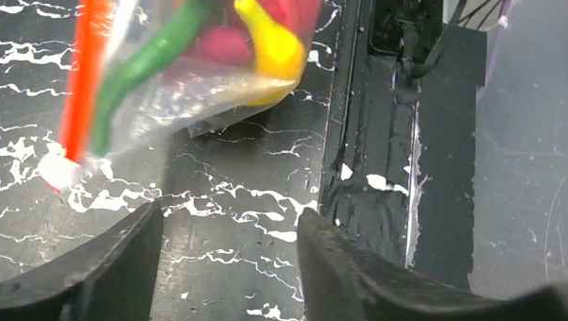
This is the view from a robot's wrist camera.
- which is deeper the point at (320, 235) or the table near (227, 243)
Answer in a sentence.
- That's the table near (227, 243).
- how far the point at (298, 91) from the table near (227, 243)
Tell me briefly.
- Somewhere around 6.2 in.
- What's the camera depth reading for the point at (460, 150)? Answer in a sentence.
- The camera is 15.4 in from the point at (460, 150).
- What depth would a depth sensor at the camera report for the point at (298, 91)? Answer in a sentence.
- Its depth is about 15.5 in.
